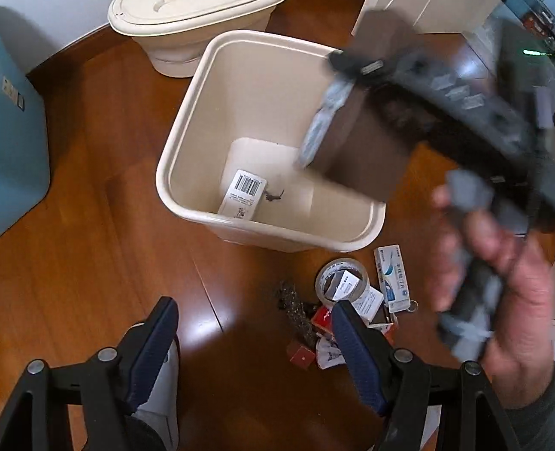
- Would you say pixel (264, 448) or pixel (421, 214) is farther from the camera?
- Pixel (421, 214).
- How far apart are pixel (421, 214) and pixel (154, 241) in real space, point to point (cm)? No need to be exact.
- 56 centimeters.
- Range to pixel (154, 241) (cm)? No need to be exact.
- 45 centimeters.
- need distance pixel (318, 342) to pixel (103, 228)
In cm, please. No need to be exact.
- 46 centimeters.
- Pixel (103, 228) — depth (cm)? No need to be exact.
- 43 centimeters.
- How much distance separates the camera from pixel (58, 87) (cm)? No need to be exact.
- 46 centimeters.
